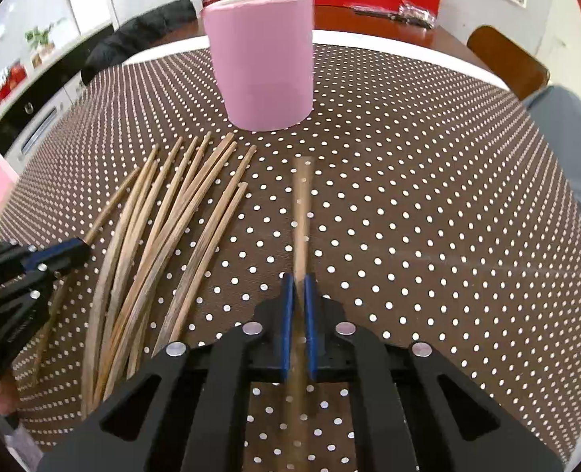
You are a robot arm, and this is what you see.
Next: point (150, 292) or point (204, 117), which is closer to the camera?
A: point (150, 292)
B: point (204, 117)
A

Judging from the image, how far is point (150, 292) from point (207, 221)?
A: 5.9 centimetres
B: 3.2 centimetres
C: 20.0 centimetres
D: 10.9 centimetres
A

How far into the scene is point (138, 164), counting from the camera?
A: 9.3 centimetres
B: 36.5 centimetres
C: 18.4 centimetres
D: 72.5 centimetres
C

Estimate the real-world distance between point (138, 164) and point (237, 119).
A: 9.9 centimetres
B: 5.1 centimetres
A

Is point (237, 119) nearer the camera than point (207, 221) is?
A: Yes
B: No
B

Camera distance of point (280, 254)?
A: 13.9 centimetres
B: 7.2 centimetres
A

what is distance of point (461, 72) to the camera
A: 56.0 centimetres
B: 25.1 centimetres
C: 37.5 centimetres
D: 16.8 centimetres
B

